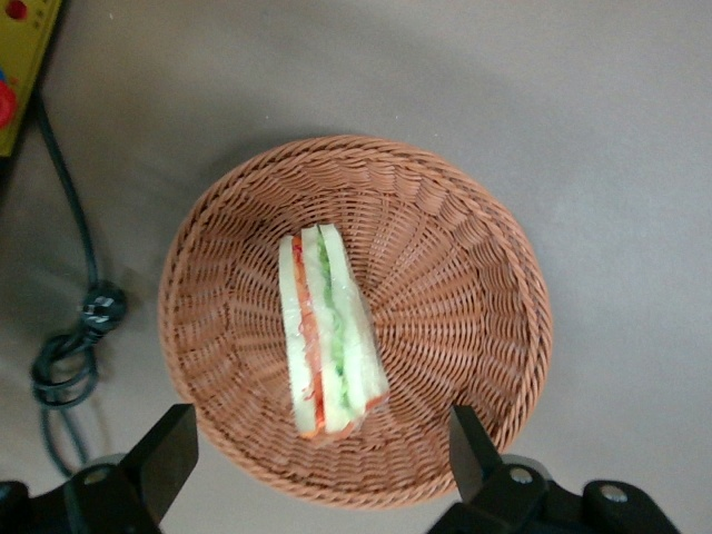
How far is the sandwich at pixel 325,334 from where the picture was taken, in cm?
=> 27.6 cm.
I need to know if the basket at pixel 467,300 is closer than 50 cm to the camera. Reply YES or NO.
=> YES.
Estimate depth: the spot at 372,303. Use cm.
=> 34.5 cm.
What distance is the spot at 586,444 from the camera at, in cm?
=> 37.3 cm.
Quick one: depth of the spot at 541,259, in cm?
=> 34.3 cm.
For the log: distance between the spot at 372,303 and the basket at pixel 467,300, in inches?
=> 3.0 in.
